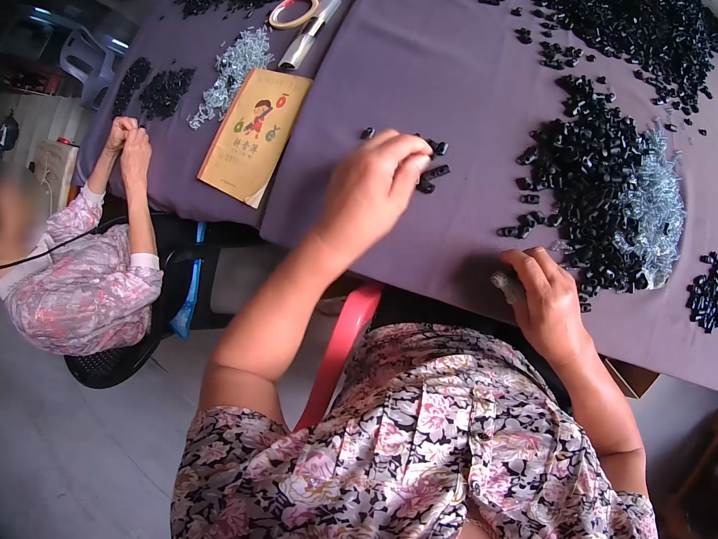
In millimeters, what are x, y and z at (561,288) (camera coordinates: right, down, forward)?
(185, 17, 242)

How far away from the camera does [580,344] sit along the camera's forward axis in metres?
0.260

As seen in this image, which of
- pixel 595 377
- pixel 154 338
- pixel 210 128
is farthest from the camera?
pixel 154 338

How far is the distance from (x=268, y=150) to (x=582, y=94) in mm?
442

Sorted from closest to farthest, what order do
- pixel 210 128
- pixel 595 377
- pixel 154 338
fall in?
pixel 595 377 < pixel 210 128 < pixel 154 338

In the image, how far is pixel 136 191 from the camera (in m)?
0.493

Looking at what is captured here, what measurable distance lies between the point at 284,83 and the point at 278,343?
37.9cm

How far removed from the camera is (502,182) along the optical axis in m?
0.314

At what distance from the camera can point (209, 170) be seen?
0.452 meters

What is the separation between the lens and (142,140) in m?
0.488

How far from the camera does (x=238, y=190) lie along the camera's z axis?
43.7cm

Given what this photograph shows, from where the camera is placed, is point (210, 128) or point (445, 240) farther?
point (210, 128)

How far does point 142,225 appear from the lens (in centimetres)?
49.7

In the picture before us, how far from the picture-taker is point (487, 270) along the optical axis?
0.322m

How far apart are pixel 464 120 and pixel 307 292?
0.265 m

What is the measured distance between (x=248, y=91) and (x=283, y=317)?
0.380m

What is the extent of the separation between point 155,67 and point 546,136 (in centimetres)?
85.3

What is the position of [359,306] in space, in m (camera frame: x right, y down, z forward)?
(0.001, 0.051, 0.425)

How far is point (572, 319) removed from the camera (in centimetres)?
25.2

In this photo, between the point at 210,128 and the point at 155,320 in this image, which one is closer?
the point at 210,128

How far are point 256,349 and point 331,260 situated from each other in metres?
0.120

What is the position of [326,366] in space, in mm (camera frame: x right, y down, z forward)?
(-48, 135, 423)
